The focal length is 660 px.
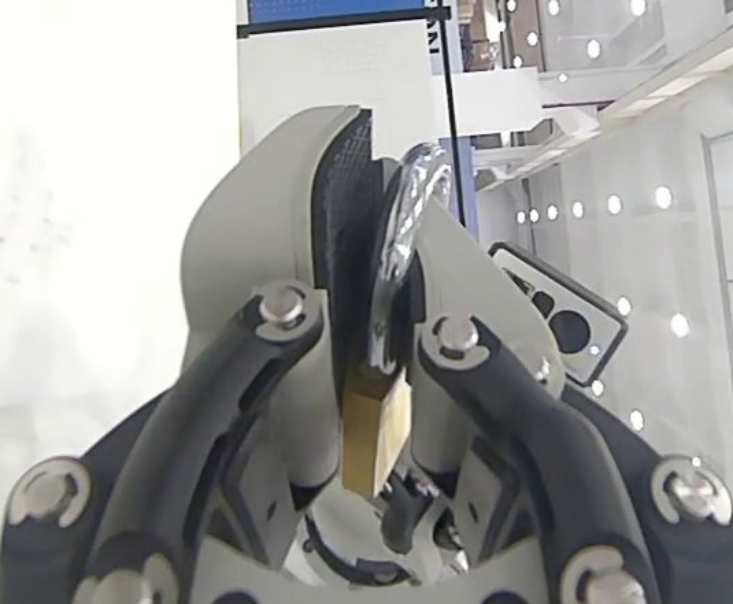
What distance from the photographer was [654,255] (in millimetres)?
7335

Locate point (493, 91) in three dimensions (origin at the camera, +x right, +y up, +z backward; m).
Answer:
(1.369, 2.235, -6.743)

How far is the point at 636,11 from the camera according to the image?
20.930 feet

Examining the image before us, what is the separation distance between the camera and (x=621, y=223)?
7707mm

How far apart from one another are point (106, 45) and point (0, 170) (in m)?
0.148

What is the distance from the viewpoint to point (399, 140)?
330.4cm

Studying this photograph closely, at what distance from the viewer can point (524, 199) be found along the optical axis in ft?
27.324

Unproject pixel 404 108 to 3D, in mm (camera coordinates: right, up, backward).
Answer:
(198, 987, -3280)

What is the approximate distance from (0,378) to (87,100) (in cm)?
17.1

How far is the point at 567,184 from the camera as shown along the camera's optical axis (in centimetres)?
822.9

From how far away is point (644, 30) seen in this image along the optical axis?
6362mm

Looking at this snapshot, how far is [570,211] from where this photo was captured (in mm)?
8250
